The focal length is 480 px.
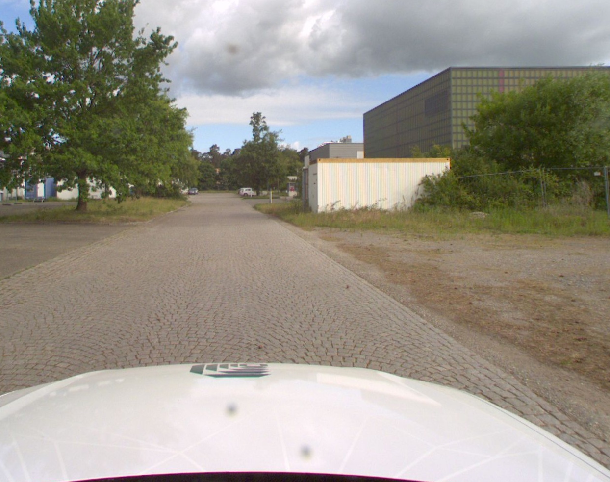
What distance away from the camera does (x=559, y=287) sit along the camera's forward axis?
805 cm

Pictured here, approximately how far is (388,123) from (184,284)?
1842 inches

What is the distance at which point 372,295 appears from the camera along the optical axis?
22.9 ft

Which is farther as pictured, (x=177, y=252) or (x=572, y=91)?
(x=572, y=91)

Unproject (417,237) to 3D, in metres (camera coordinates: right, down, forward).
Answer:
(3.15, -0.17, 14.94)

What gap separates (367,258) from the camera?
10840 millimetres

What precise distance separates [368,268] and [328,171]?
13.1 m

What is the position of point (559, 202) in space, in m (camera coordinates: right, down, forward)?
(10.35, -1.75, 22.10)

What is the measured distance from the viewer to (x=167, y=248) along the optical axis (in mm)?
12089

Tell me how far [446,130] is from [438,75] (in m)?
4.78

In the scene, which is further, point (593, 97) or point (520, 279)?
point (593, 97)

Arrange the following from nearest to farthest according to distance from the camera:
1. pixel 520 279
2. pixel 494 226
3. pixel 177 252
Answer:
pixel 520 279 → pixel 177 252 → pixel 494 226

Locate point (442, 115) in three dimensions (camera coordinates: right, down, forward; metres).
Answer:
(10.49, -9.89, 39.18)

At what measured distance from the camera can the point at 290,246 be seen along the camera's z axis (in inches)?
493

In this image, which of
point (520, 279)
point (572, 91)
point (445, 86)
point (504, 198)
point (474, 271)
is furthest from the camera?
point (445, 86)

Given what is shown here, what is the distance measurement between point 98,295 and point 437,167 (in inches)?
747

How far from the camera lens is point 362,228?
17817 mm

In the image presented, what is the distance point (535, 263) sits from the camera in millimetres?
10119

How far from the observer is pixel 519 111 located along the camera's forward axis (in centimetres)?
2479

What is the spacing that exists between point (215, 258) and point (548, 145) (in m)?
17.7

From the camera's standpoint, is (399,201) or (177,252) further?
(399,201)

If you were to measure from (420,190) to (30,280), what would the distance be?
1836 centimetres

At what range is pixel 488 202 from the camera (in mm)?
21854
